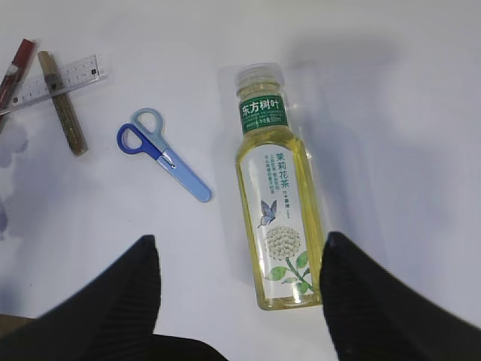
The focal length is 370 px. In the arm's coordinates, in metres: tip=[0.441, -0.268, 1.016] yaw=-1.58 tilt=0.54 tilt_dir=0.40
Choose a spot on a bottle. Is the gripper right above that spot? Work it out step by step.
Bottle: at (277, 213)
Spot straight below the gripper: (284, 213)
Offset right in the picture ≈ -0.006 m
Offset up in the picture ≈ 0.000 m
Picture right, in the arm's axes = (cos(yaw), sin(yaw)) = (cos(-1.58), sin(-1.58)) = (-0.009, -1.000)
Picture up, in the arm's axes = (-sin(yaw), cos(yaw)) = (1.000, -0.009)
Move = offset right · picture right + offset up · picture up = -0.006 · (-0.009, -1.000) + 0.000 · (1.000, -0.009) = (0.000, 0.006) m
Goal = tip + move = (0.441, -0.268) + (0.000, 0.006) = (0.441, -0.262) m
Distance to move = √(0.000² + 0.006²) = 0.006 m
Lined up (within 0.02 m)? 0.006 < 0.02, so yes
